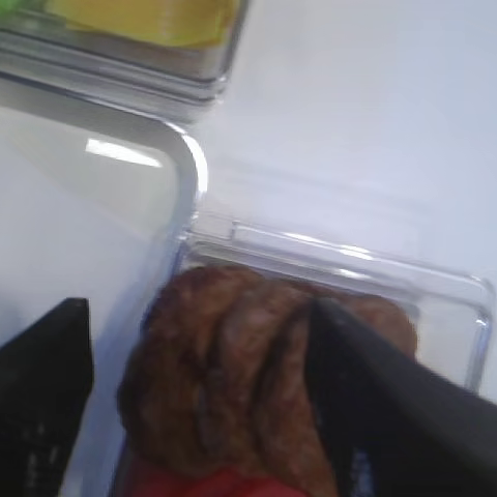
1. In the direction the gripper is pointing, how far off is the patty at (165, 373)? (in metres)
About 0.053 metres, forward only.
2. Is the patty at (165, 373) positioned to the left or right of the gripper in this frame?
Left!
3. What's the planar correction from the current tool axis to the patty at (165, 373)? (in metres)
It's 0.013 metres left and 0.051 metres down in the gripper's frame.
